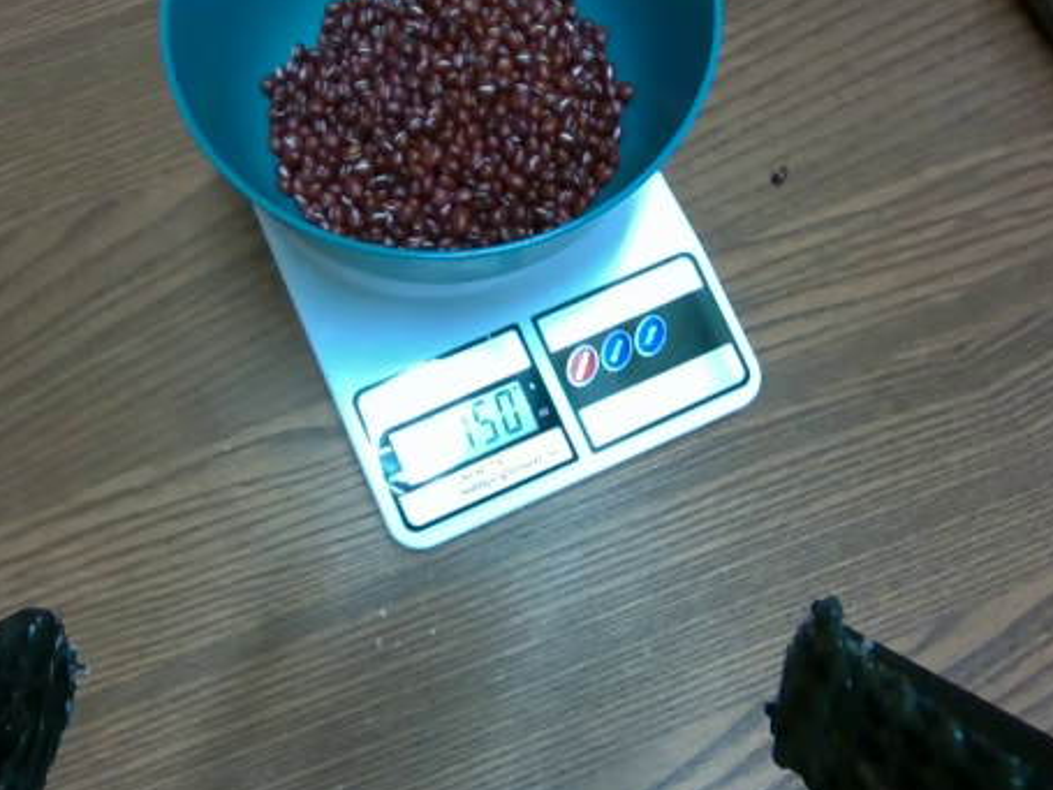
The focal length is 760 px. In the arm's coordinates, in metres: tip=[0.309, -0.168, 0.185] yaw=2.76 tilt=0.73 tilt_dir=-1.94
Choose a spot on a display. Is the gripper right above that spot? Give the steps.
Display: pixel (491, 422)
Going straight down, the gripper lands at: (441, 618)
Offset right in the image ~ 0.018 m
Offset up in the image ~ 0.071 m
Image right, in the arm's axes = (cos(yaw), sin(yaw)) = (cos(2.76), sin(2.76)) = (-0.928, 0.372)
Image up, in the arm's axes = (-sin(yaw), cos(yaw)) = (-0.372, -0.928)
Move = offset right * image right + offset up * image up = 0.018 * (-0.928, 0.372) + 0.071 * (-0.372, -0.928) = (-0.043, -0.059) m
New position = tip + move = (0.309, -0.168) + (-0.043, -0.059) = (0.266, -0.227) m
Distance to move = sqrt((-0.043)**2 + (-0.059)**2) = 0.073 m
Lined up (within 0.02 m)? 0.073 >= 0.02, so no
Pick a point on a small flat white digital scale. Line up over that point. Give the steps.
Small flat white digital scale: pixel (556, 399)
Going straight down, the gripper lands at: (441, 618)
Offset right in the image ~ 0.042 m
Offset up in the image ~ 0.079 m
Image right, in the arm's axes = (cos(yaw), sin(yaw)) = (cos(2.76), sin(2.76)) = (-0.928, 0.372)
Image up, in the arm's axes = (-sin(yaw), cos(yaw)) = (-0.372, -0.928)
Move = offset right * image right + offset up * image up = 0.042 * (-0.928, 0.372) + 0.079 * (-0.372, -0.928) = (-0.068, -0.058) m
New position = tip + move = (0.309, -0.168) + (-0.068, -0.058) = (0.241, -0.226) m
Distance to move = sqrt((-0.068)**2 + (-0.058)**2) = 0.089 m
Lined up before the move (within 0.02 m)? 0.089 >= 0.02, so no
